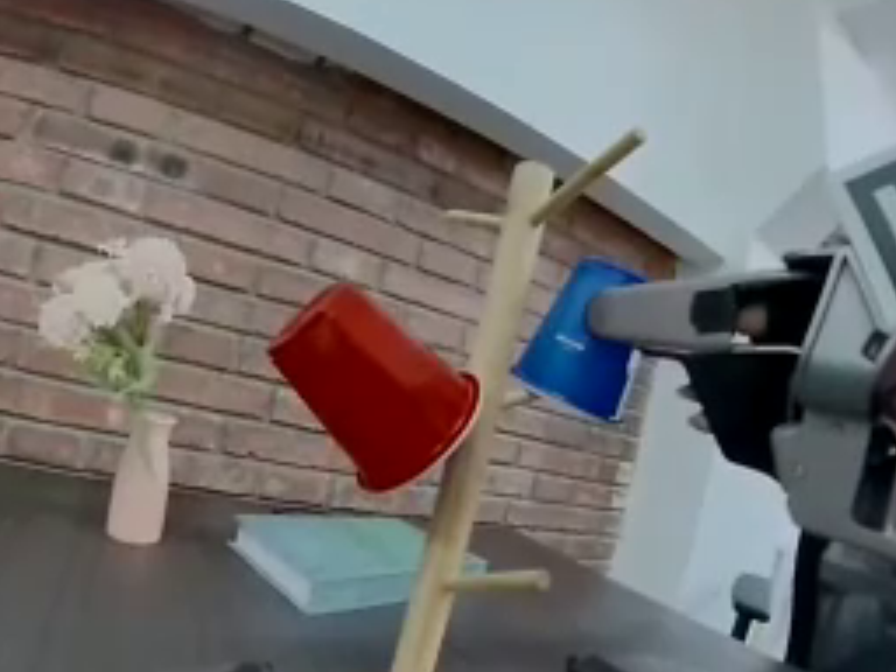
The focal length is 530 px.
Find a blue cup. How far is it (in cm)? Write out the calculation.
Pixel: (568, 369)
Endpoints: (547, 315), (633, 355)
Size in the image = sqrt((633 - 547)^2 + (355 - 315)^2) = 95 px
Real size: about 4.8 cm
Distance = focal length * real size / size in the image = 530 * 4.8 / 95 = 26.8 cm
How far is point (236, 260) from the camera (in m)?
0.727
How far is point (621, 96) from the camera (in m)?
0.865
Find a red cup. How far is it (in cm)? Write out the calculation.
Pixel: (383, 393)
Endpoints: (299, 313), (442, 456)
Size in the image = sqrt((442 - 299)^2 + (456 - 313)^2) = 202 px
Real size: about 8.2 cm
Distance = focal length * real size / size in the image = 530 * 8.2 / 202 = 21.5 cm
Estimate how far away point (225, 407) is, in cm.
74.0
